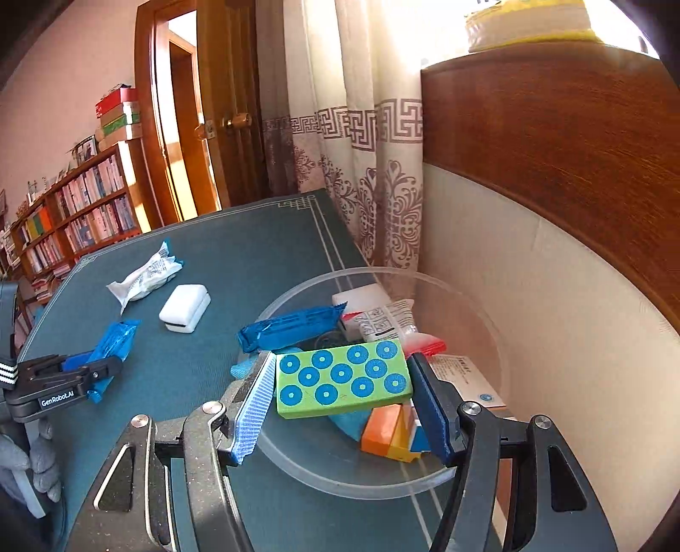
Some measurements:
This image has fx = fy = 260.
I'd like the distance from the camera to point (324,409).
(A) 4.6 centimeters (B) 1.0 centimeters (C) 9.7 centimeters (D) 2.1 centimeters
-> C
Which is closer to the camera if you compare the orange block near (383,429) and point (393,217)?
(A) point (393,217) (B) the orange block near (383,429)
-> B
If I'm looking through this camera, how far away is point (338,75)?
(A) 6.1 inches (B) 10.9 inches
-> B
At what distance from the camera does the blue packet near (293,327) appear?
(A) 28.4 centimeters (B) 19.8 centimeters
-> B
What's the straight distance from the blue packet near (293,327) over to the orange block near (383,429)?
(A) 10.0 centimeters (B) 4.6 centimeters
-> A
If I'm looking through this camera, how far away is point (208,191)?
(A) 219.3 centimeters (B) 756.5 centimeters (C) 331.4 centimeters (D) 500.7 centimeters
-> A
